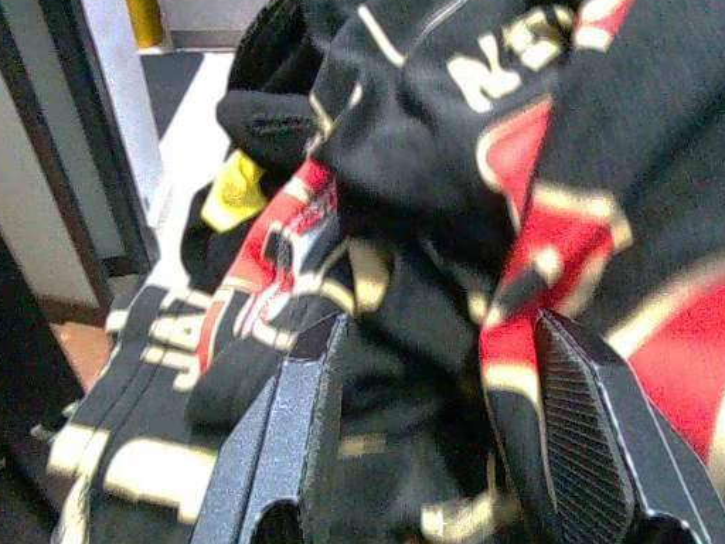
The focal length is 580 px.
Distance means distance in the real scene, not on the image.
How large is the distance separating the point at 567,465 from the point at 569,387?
11mm

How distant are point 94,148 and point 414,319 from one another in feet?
3.321

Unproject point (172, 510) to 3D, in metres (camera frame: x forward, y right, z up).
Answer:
(0.132, -0.043, -0.054)

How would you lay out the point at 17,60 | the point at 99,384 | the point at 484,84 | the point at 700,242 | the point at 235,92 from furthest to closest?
the point at 17,60, the point at 235,92, the point at 99,384, the point at 484,84, the point at 700,242

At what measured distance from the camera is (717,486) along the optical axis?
0.085 m

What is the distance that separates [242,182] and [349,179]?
0.091 m

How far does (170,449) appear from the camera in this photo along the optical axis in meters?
0.138

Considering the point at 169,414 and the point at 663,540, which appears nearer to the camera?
the point at 663,540

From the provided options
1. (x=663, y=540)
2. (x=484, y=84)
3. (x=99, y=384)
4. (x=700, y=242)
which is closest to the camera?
(x=663, y=540)

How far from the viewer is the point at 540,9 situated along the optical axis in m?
0.122

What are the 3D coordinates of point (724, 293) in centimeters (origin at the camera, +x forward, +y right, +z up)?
(9.0, 5.7, -0.3)

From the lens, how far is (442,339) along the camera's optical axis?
11.9cm

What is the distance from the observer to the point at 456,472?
0.118 meters

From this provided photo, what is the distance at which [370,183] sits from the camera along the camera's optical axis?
125mm

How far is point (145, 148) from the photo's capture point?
117.8 cm

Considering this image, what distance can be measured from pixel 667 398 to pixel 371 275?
2.54 inches

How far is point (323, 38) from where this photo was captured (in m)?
0.194

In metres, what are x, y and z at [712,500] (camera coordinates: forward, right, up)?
(0.066, 0.040, -0.026)

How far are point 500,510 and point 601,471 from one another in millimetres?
40

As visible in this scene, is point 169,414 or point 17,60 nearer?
point 169,414

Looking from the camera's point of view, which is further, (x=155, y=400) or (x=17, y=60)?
(x=17, y=60)

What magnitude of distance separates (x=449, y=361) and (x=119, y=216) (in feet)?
3.510

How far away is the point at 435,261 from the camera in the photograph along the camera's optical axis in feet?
0.398
